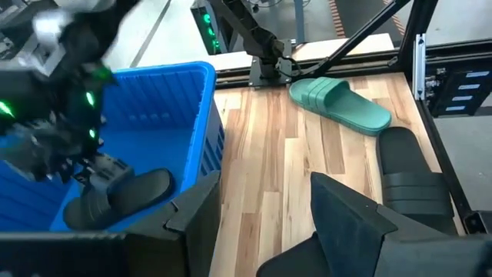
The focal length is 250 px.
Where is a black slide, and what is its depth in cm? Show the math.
Pixel: (96, 210)
Opposite edges: (66, 224), (170, 173)
Size in pixels = sqrt((170 - 66)^2 + (224 - 173)^2) = 116 px
True size ≈ 24.7 cm
Depth = focal length * true size / size in pixels = 250 * 24.7 / 116 = 53.2 cm
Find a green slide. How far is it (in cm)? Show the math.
Pixel: (321, 95)
Opposite edges: (296, 82), (390, 123)
Size in pixels = sqrt((390 - 296)^2 + (123 - 82)^2) = 103 px
True size ≈ 26.2 cm
Depth = focal length * true size / size in pixels = 250 * 26.2 / 103 = 63.6 cm
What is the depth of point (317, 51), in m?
0.803
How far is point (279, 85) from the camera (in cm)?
74.2
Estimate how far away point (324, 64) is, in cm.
69.7
